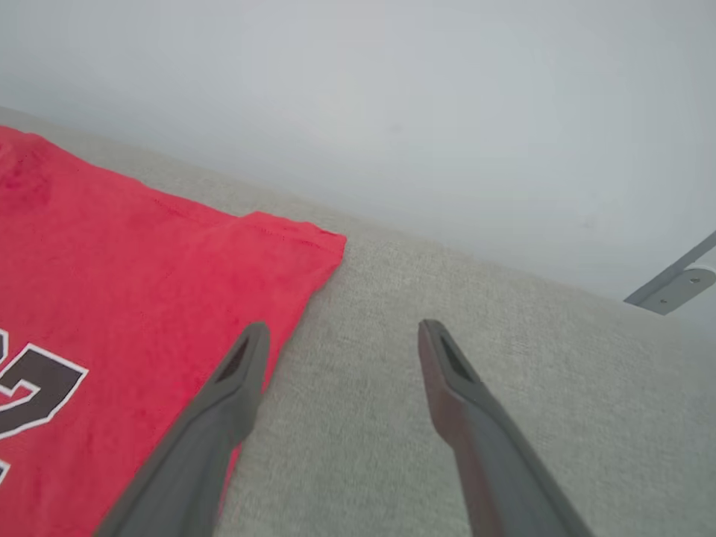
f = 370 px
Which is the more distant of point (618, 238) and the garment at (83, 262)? Point (618, 238)
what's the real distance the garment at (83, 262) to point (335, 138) 26.7 centimeters
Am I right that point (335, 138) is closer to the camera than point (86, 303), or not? Nope
